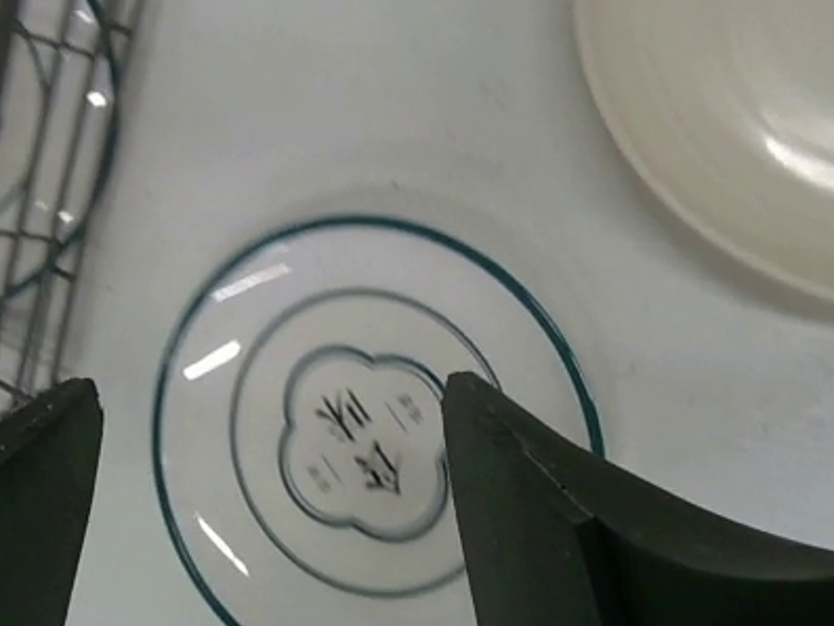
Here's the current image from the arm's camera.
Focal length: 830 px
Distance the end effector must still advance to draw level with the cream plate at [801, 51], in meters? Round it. About 0.13 meters
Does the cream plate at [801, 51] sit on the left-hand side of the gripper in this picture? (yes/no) No
